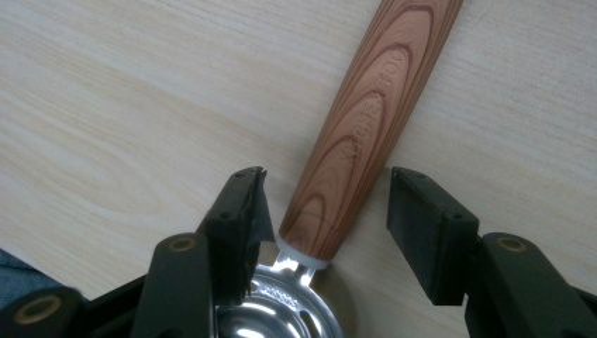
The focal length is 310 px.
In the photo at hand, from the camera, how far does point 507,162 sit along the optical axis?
4.10 inches

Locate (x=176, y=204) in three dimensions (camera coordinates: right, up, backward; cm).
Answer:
(-5.3, -1.6, -13.3)

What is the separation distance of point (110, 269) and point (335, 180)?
0.121 meters

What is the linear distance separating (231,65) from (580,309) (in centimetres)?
11.8

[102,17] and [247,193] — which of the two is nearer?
[247,193]

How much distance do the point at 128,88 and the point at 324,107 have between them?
85 millimetres

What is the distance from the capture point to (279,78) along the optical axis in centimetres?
11.6

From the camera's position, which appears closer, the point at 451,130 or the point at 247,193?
the point at 247,193

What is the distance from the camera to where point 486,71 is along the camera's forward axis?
10.1 centimetres

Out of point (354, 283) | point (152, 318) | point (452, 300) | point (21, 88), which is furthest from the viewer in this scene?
point (21, 88)

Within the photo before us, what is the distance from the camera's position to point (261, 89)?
4.66 inches

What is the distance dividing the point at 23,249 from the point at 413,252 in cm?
18.8

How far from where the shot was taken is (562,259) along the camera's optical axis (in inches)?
4.14

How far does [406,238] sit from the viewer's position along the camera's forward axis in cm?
8.4

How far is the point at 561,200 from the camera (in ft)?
0.336

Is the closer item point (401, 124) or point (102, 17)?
point (401, 124)

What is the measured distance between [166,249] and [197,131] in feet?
0.241

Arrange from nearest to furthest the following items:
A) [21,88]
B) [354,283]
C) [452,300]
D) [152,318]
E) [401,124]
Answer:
1. [152,318]
2. [452,300]
3. [401,124]
4. [354,283]
5. [21,88]

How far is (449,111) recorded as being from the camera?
4.15 inches

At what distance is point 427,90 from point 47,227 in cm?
18.4

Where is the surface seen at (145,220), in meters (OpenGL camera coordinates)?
(-0.069, -0.023, -0.138)

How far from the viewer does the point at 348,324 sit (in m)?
0.124

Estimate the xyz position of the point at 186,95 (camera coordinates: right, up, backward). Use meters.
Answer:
(-0.046, 0.030, -0.125)
